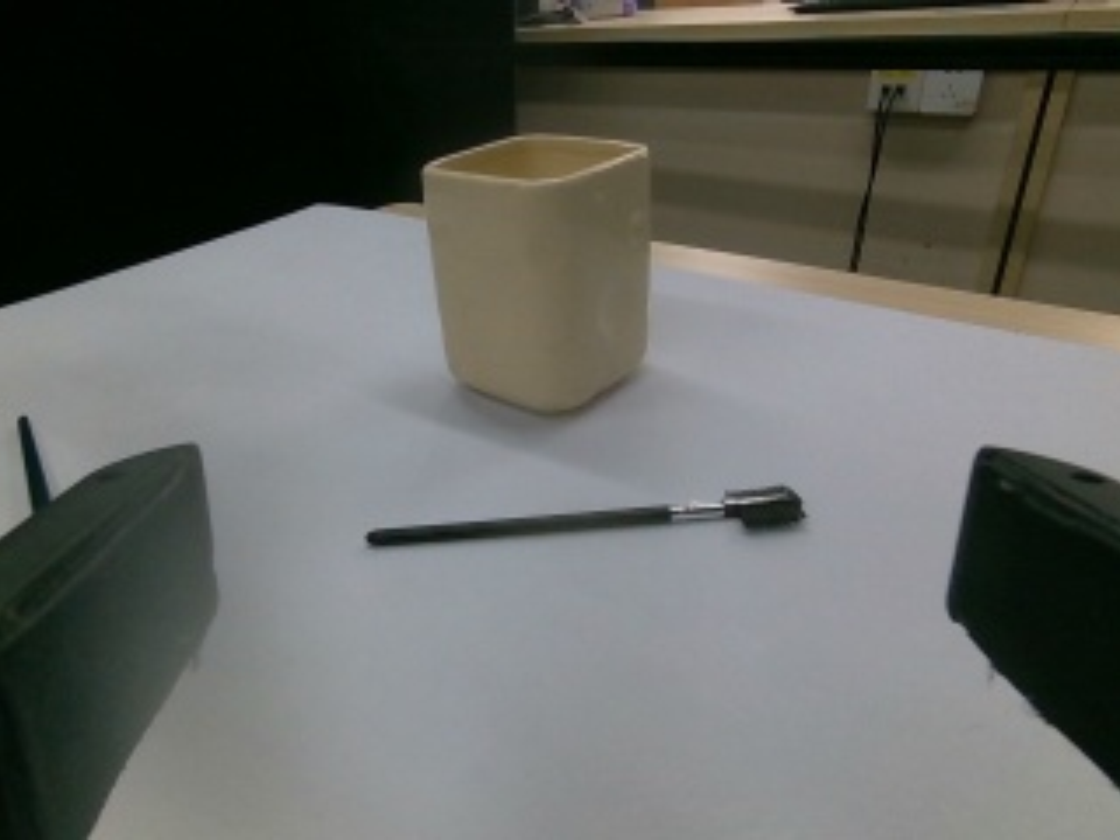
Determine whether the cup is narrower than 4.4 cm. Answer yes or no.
no
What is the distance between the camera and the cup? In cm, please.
31.1 cm
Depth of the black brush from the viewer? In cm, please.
28.3 cm
